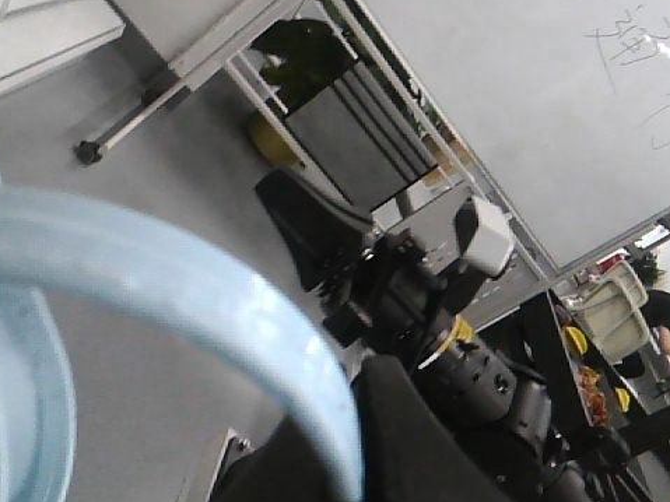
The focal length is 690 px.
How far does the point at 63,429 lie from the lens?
202mm

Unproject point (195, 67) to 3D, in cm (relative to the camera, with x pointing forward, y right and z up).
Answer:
(237.4, -47.9, 62.9)

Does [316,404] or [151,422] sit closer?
[316,404]

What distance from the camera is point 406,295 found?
1.371ft

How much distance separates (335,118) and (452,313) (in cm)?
166.9

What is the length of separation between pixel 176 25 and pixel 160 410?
1338 millimetres

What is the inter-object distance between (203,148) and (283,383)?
245.2cm

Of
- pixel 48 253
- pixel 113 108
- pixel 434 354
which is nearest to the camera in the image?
pixel 48 253

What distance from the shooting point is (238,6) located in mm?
2251

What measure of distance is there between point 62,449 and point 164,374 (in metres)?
1.547

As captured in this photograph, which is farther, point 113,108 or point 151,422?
point 113,108

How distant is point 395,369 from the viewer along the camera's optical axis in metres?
0.109

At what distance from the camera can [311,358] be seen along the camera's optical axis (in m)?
0.088

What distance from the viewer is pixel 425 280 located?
0.429 meters

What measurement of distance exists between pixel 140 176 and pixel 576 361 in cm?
152.5

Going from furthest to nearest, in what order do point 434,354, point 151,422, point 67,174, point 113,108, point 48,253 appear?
point 113,108
point 67,174
point 151,422
point 434,354
point 48,253

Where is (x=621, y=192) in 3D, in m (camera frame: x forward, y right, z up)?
(2.056, 0.860, 0.176)

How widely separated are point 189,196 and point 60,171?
0.497 meters

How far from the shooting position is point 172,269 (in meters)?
0.079

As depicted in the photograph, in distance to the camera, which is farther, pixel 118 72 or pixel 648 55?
pixel 118 72

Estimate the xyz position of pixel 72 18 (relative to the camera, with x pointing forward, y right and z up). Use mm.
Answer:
(1865, -703, 622)

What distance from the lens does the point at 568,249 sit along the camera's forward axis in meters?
2.166

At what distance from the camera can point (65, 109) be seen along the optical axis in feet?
6.344
